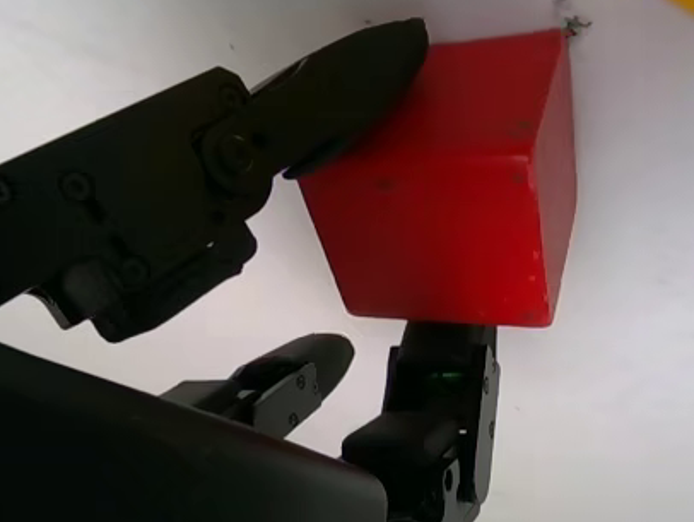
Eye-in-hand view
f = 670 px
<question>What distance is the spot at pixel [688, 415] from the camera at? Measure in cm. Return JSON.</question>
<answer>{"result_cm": 28.5}</answer>
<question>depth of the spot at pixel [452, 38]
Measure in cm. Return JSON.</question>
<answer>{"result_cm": 16.0}</answer>
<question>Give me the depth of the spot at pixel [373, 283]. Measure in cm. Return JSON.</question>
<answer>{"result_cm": 14.7}</answer>
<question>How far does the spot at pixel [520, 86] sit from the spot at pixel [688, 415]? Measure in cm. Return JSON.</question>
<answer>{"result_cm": 21.6}</answer>
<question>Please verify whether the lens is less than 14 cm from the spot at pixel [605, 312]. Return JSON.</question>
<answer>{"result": false}</answer>
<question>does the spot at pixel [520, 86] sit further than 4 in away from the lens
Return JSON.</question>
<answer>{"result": true}</answer>
